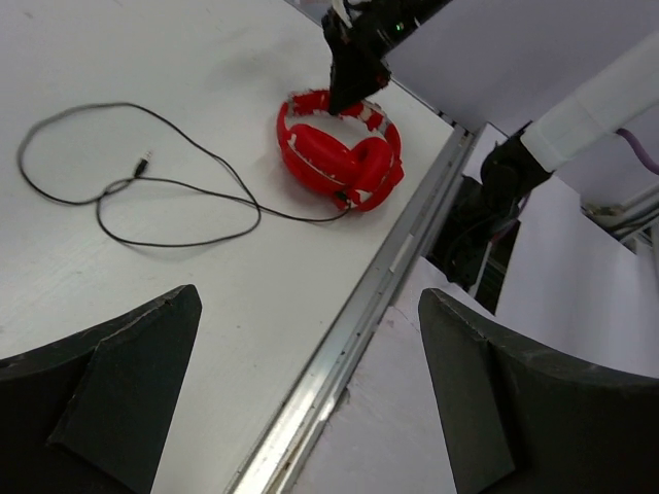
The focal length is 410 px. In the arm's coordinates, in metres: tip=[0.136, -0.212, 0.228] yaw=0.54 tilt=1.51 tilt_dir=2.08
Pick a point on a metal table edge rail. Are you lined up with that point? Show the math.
Metal table edge rail: pixel (271, 470)
Spot straight below the gripper: (202, 420)
Gap right in the image ≈ 0.059 m
Gap up in the image ≈ -0.032 m
Image right, in the arm's axes = (cos(yaw), sin(yaw)) = (cos(0.54), sin(0.54)) = (0.858, 0.514)
Image up, in the arm's axes = (-sin(yaw), cos(yaw)) = (-0.514, 0.858)
Move = gap right × image right + gap up × image up = 0.059 × (0.858, 0.514) + (-0.032) × (-0.514, 0.858) = (0.067, 0.003) m
Goal = tip + move = (0.136, -0.212) + (0.067, 0.003) = (0.203, -0.209) m
Length of the move = √(0.067² + 0.003²) = 0.067 m
Lined up (within 0.02 m)? 0.067 ≥ 0.02, so no
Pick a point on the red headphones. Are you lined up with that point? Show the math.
Red headphones: pixel (360, 175)
Spot straight below the gripper: (202, 420)
Gap right in the image ≈ 0.115 m
Gap up in the image ≈ 0.249 m
Image right, in the arm's axes = (cos(yaw), sin(yaw)) = (cos(0.54), sin(0.54)) = (0.858, 0.514)
Image up, in the arm's axes = (-sin(yaw), cos(yaw)) = (-0.514, 0.858)
Move = gap right × image right + gap up × image up = 0.115 × (0.858, 0.514) + 0.249 × (-0.514, 0.858) = (-0.029, 0.273) m
Goal = tip + move = (0.136, -0.212) + (-0.029, 0.273) = (0.107, 0.061) m
Length of the move = √((-0.029)² + 0.273²) = 0.275 m
Lined up (within 0.02 m)? 0.275 ≥ 0.02, so no
